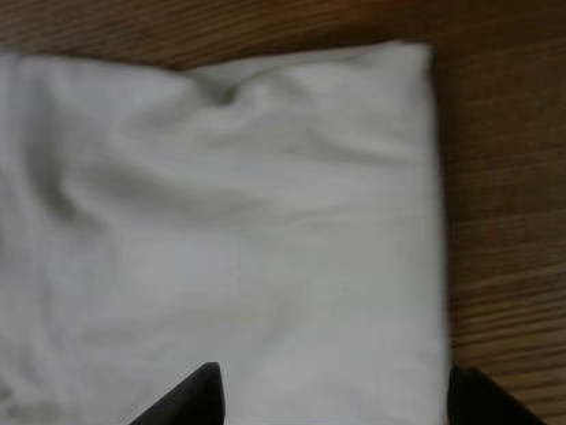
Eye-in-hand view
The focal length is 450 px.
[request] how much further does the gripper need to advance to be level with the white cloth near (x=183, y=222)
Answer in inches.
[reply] 4.4 in
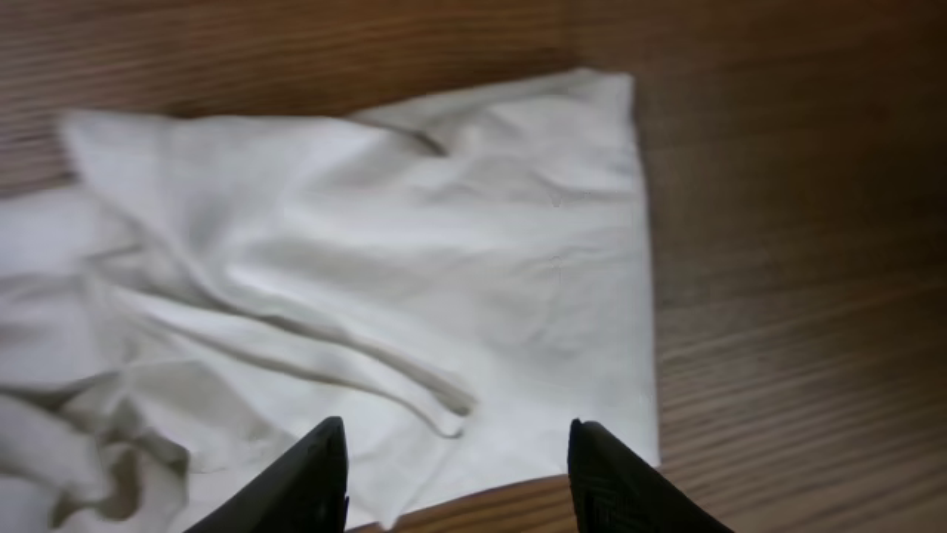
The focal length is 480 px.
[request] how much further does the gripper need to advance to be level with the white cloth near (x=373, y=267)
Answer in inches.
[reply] 2.9 in
